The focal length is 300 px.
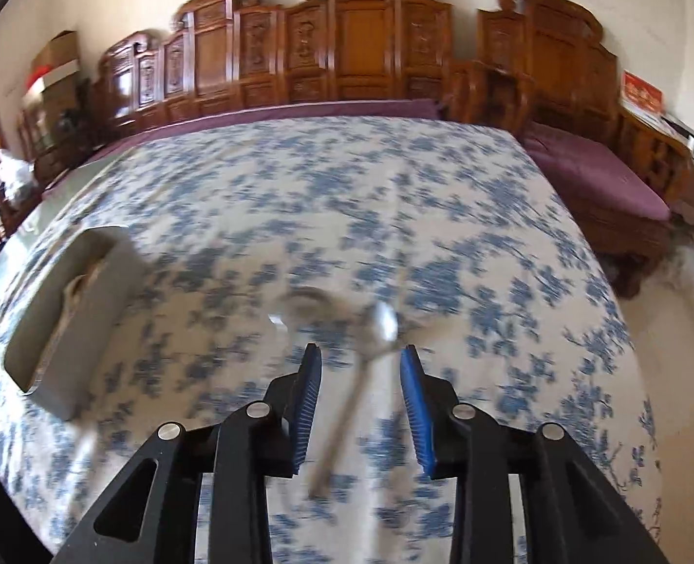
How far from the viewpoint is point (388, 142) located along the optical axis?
18.05 inches

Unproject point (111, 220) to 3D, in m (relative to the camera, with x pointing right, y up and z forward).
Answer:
(-0.389, 0.100, 0.374)

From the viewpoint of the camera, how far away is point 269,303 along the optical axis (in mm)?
244

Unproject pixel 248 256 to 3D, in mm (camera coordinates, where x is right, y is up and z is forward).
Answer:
(-98, 25, 285)

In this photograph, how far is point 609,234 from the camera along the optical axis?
0.61 metres

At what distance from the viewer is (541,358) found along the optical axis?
7.50 inches

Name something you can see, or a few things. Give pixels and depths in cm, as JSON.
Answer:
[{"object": "tabletop", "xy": [459, 205], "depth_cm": 32.5}, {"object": "steel spoon", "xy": [362, 366], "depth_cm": 20.2}]

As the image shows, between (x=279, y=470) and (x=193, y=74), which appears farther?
(x=193, y=74)

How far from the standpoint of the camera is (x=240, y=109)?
1.15m

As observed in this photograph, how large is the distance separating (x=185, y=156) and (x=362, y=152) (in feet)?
1.19

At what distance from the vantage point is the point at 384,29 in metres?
0.86

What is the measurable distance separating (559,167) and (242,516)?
859mm

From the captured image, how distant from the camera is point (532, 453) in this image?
0.06 metres

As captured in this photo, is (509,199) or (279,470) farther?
(509,199)

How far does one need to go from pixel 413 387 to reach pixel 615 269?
42.21 inches

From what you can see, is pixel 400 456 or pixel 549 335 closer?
pixel 400 456

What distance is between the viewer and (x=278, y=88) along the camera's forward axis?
107.6cm

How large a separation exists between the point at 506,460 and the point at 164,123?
5.844 feet
